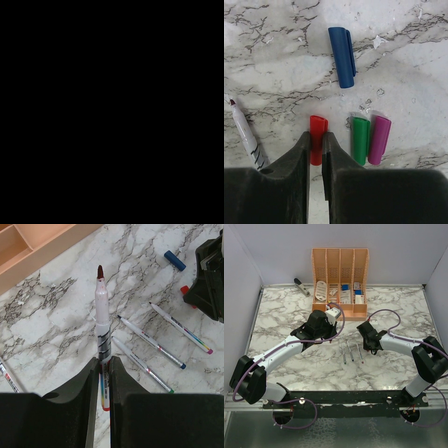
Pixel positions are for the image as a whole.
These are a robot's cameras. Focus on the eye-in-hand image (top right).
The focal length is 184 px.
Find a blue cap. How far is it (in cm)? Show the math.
Position in the image: (342, 56)
Edges: (338, 27), (349, 87)
Apparent span = √((349 - 338)² + (87 - 27)²) = 61 px
Physical span ≈ 4.1 cm
Depth = focal length · physical span / apparent span = 184 · 4.1 / 61 = 12.4 cm
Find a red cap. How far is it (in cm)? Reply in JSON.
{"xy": [318, 124], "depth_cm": 14.3}
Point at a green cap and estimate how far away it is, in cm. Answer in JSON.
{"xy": [361, 140], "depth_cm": 14.7}
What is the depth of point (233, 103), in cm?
13.6
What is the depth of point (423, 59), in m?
0.137
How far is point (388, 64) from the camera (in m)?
0.138
